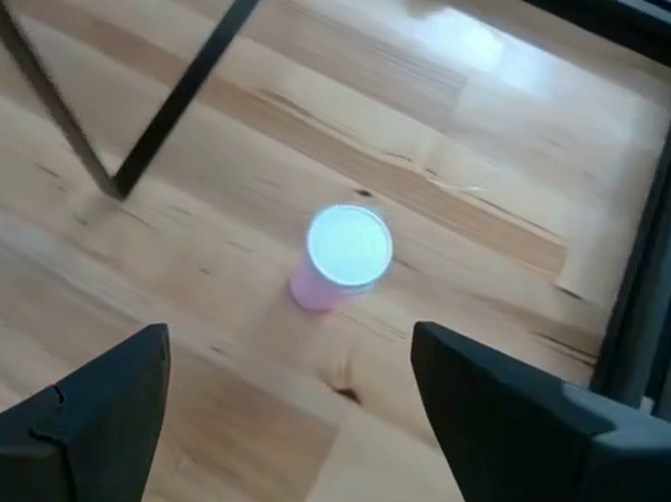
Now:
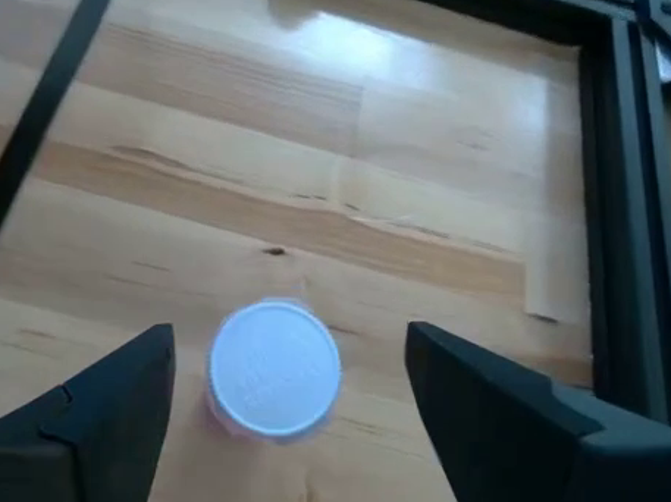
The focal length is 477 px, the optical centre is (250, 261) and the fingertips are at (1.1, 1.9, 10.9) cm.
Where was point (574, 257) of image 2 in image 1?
[616, 254]
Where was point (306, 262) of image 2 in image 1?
[384, 205]
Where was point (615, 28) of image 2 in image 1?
out of view
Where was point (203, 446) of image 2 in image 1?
[279, 316]
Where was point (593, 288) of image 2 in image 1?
[624, 283]
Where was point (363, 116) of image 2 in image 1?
[461, 101]
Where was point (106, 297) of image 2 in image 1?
[234, 197]
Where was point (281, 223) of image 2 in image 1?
[372, 172]
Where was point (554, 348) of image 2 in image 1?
[573, 318]
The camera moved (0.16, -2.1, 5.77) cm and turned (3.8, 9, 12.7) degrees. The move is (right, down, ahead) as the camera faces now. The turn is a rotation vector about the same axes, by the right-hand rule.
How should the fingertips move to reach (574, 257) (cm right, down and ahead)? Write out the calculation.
In image 1: (616, 254)
Lens distortion: small
Corrected for the turn = (616, 254) rotated by (-3.8, -9, -12.7) degrees = (503, 220)
Shift in x = 503 - 574 = -71 px
Pixels from centre = 503 - 250 = 253 px
Depth = (focal length * move right - pixels from centre * move ahead) / shift = (477 * 0.16 - 253 * 5.77) / (-71) = (76.32 - 1459.81) / (-71) = -1383.49 / (-71) = 19.5 cm
Right of the camera = (x - centre x) * depth / focal length = (574 - 250) * 19.5 / 477 = 13.2 cm
Down from the camera = (y - centre y) * depth / focal length = (257 - 261) * 19.5 / 477 = -0.2 cm
From the fingertips = (right, down, depth) - fingertips = (13.2, -0.2, 19.5) - (1.1, 1.9, 10.9) = (12.1, -2.1, 8.6) cm
Would the fingertips close on that exact spot? no
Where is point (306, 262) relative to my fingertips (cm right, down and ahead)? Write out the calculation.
In image 1: (384, 205)
Lens distortion: small
Corrected for the turn = (384, 205) rotated by (-3.8, -9, -12.7) degrees = (294, 219)
Shift in y = 219 - 262 = -43 px
Pixels from centre = 219 - 261 = -42 px
Depth = (focal length * move down - pixels from centre * move ahead) / shift = (477 * (-2.1) - (-42) * 5.77) / (-43) = (-1001.7 - (-242.34)) / (-43) = -759.36 / (-43) = 17.7 cm
Right of the camera = (x - centre x) * depth / focal length = (306 - 250) * 17.7 / 477 = 2.1 cm
Down from the camera = (y - centre y) * depth / focal length = (262 - 261) * 17.7 / 477 = 0.0 cm
From the fingertips = (right, down, depth) - fingertips = (2.1, 0.0, 17.7) - (1.1, 1.9, 10.9) = (1.0, -1.9, 6.8) cm
Would the fingertips close on that exact spot? no
